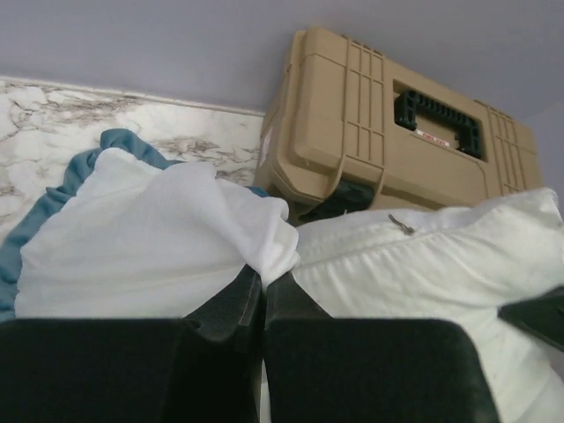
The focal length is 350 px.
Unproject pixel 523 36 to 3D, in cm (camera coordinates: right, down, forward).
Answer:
(37.4, -28.1, 53.6)

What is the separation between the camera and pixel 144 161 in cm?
50.6

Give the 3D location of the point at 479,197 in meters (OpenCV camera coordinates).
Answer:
(0.263, -0.024, 0.462)

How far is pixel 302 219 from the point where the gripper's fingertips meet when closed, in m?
0.321

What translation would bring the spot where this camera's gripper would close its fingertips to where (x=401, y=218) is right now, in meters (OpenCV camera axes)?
(0.085, -0.017, 0.081)

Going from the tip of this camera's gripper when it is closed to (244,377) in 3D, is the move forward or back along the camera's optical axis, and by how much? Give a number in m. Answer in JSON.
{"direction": "back", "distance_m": 0.087}

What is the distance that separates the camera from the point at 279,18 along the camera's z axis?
0.454 meters

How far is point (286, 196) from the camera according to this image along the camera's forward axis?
0.411 m

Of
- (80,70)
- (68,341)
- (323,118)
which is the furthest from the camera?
(80,70)

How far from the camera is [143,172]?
49.3cm

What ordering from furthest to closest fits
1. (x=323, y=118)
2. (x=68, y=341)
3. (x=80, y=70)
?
(x=80, y=70) → (x=323, y=118) → (x=68, y=341)

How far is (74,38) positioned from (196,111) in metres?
0.194

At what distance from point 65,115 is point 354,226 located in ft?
1.548

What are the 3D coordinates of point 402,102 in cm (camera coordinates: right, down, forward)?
(15.7, -15.2, 46.1)

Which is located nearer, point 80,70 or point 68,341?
point 68,341

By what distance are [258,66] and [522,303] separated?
1.534 ft

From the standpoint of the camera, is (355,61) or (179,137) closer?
(355,61)

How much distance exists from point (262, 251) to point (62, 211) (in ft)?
1.259

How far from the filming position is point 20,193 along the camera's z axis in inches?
17.27

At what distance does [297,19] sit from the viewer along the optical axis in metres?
0.460

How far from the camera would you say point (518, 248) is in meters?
0.206

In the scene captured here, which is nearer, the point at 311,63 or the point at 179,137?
the point at 311,63

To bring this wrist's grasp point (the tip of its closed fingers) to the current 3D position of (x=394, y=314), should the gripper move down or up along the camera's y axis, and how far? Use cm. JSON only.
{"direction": "down", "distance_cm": 3.9}

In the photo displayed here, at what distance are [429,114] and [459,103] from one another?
0.232 ft

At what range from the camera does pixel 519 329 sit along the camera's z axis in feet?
0.760

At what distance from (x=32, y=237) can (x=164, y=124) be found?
0.248 metres

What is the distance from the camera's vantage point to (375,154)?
407 millimetres
